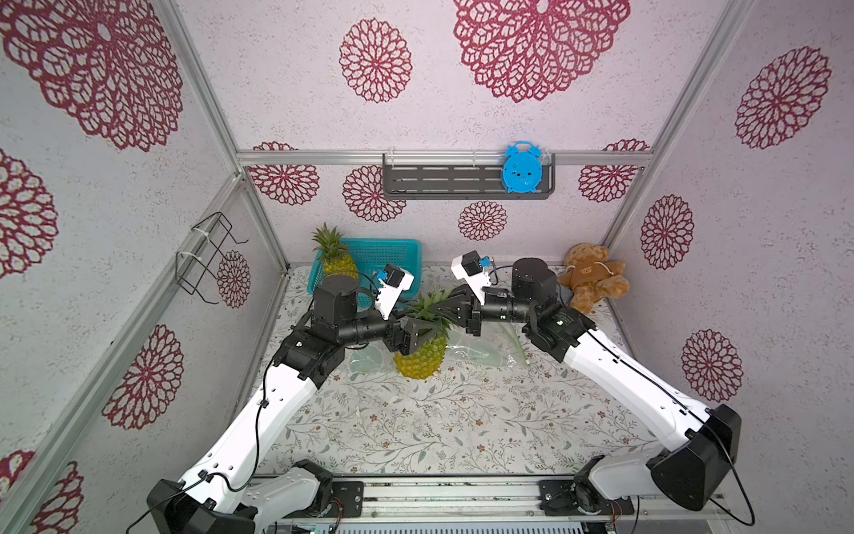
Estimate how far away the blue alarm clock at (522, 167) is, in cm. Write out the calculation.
Physical size ≈ 11.2 cm
Edge pixels: (501, 167), (543, 167)
Size in the image = 543 − 501 = 42 px
Focal length ≈ 330 px
Distance = focal length × physical size / size in the image = 330 × 11.2 / 42 = 88.0 cm
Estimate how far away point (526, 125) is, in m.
0.90
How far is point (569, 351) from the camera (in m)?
0.52
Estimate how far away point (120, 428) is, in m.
0.61
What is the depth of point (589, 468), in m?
0.67
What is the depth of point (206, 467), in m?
0.40
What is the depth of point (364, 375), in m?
0.96
